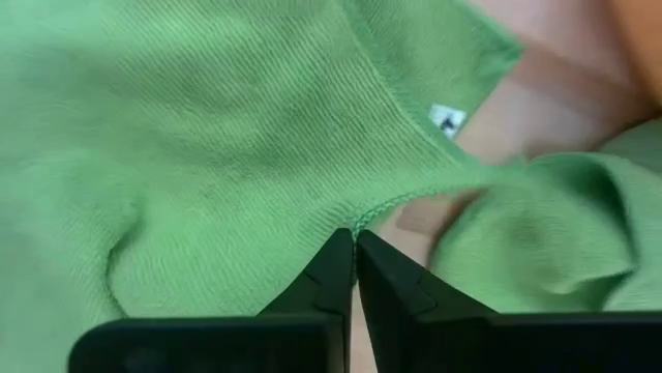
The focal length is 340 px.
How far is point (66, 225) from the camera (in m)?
0.147
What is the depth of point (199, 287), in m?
0.153
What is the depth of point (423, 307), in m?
0.061
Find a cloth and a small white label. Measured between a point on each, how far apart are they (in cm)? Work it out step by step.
Cloth: pixel (219, 133), depth: about 14.2 cm
Small white label: pixel (447, 117), depth: about 15.2 cm
Offset across the image: about 10.0 cm
Depth offset = 15.2 - 14.2 = 1.0 cm
Distance = sqrt(offset across the image^2 + depth offset^2) = sqrt(10.0^2 + 1.0^2) = 10.0 cm
